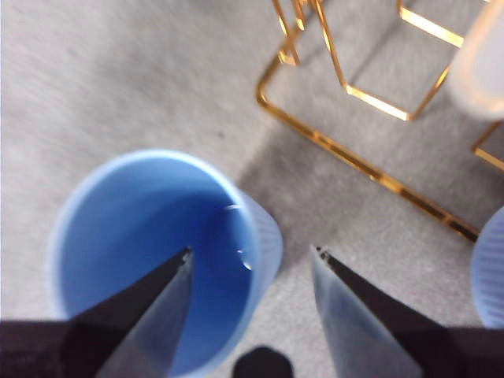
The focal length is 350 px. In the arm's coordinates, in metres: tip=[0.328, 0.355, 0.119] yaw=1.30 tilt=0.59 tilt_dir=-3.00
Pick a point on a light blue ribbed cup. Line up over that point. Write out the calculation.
Light blue ribbed cup: at (153, 202)
Spot straight below the gripper: (261, 273)
Gap right in the image: about -0.064 m
Gap up in the image: about 0.030 m
Image right, in the arm's axes = (cos(yaw), sin(yaw)) = (cos(1.30), sin(1.30)) = (0.267, 0.964)
Image up, in the arm's axes = (-sin(yaw), cos(yaw)) = (-0.964, 0.267)
Move = gap right * image right + gap up * image up = -0.064 * (0.267, 0.964) + 0.030 * (-0.964, 0.267) = (-0.046, -0.054) m
New position = tip + move = (0.328, 0.355) + (-0.046, -0.054) = (0.282, 0.301) m
Distance to move = sqrt((-0.046)^2 + (-0.054)^2) = 0.071 m
Lined up before the move (within 0.02 m)? 0.071 >= 0.02, so no
